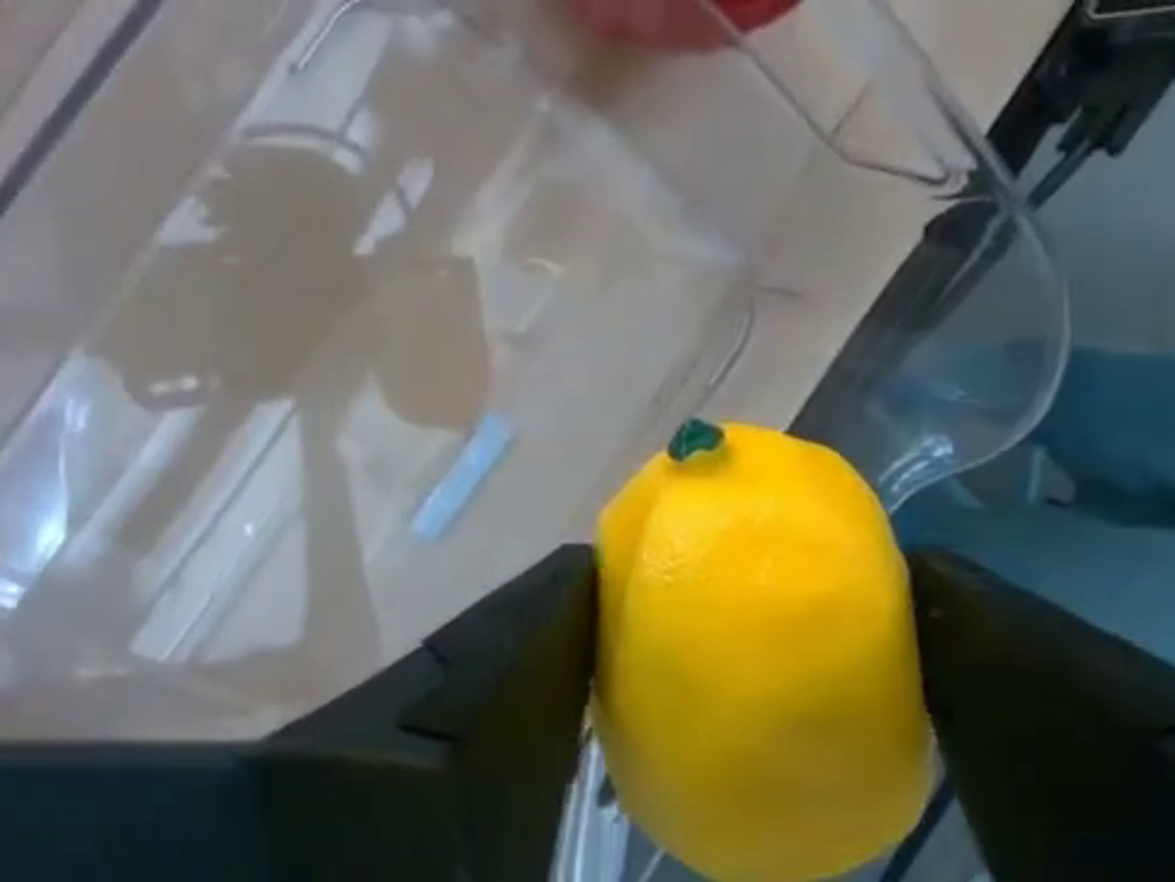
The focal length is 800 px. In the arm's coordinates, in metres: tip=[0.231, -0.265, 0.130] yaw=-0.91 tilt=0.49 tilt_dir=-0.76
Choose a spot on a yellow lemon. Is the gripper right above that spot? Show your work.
Yellow lemon: at (755, 650)
Where the gripper would land: (761, 585)
Error right in the picture ~ -0.013 m
Error up in the picture ~ 0.003 m
Picture right, in the arm's axes = (cos(yaw), sin(yaw)) = (cos(-0.91), sin(-0.91)) = (0.614, -0.790)
Picture up, in the arm's axes = (-sin(yaw), cos(yaw)) = (0.790, 0.614)
Move = error right * picture right + error up * picture up = -0.013 * (0.614, -0.790) + 0.003 * (0.790, 0.614) = (-0.006, 0.012) m
Target = tip + move = (0.231, -0.265) + (-0.006, 0.012) = (0.225, -0.253) m
Distance to move = sqrt((-0.006)**2 + 0.012**2) = 0.013 m
Lined up (within 0.02 m)? 0.013 < 0.02, so yes
